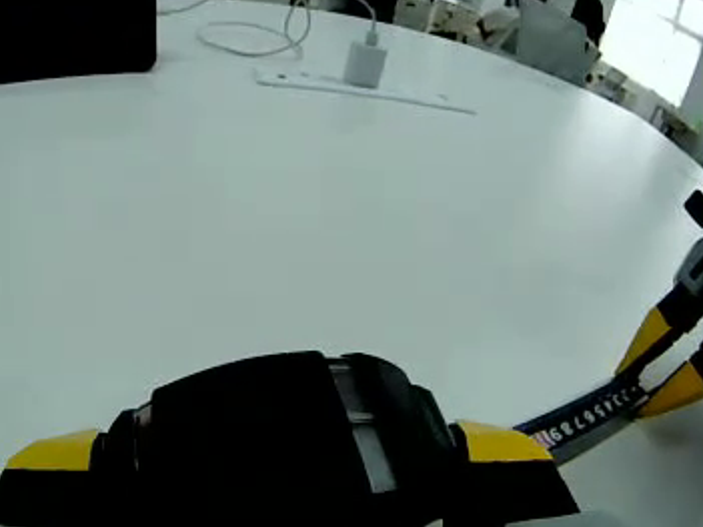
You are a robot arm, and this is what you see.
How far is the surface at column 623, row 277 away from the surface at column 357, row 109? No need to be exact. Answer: 308 millimeters.
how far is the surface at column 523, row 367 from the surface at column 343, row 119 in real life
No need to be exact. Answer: 280 millimeters.
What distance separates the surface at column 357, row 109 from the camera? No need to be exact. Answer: 419 millimeters.
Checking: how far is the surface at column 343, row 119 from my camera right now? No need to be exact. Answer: 389 millimeters.
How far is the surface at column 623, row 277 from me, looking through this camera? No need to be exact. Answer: 318 millimeters.
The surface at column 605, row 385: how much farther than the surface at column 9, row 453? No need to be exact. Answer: 96 millimeters.
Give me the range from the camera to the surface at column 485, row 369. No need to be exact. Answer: 205 millimeters.
